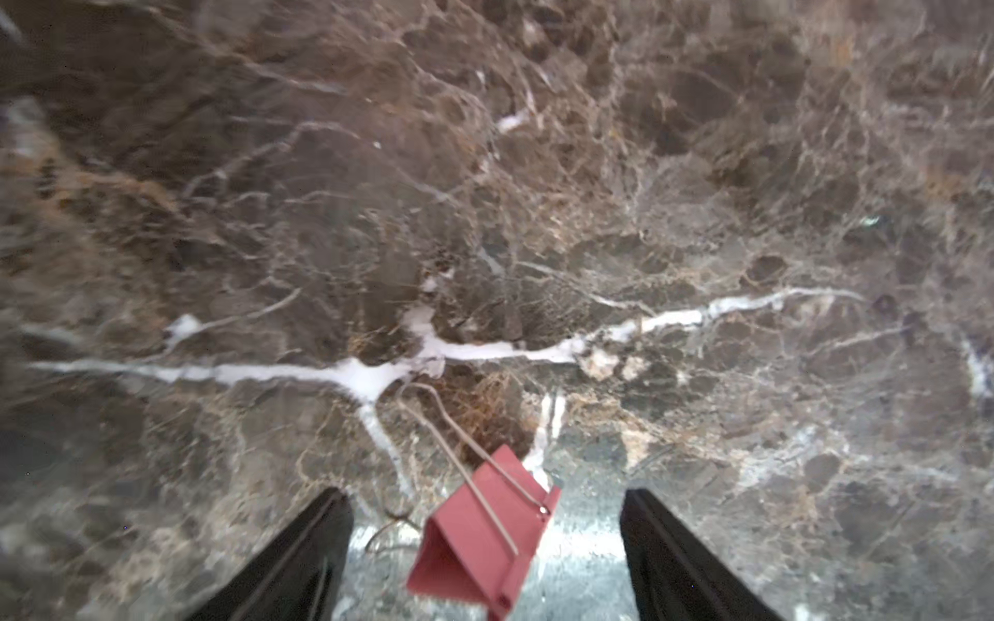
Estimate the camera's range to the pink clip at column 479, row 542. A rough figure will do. 0.09m
